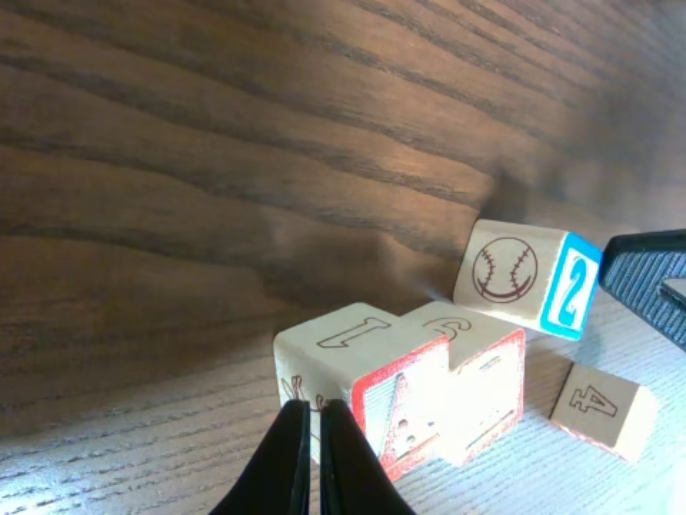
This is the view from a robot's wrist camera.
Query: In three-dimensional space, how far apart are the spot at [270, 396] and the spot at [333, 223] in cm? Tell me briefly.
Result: Close to 4.7 cm.
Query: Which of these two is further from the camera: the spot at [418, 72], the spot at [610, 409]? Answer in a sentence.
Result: That's the spot at [610, 409].
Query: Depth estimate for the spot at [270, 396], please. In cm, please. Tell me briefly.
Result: Maybe 11.6 cm.
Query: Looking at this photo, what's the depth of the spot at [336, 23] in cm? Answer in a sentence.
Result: The spot at [336, 23] sits about 10.9 cm away.
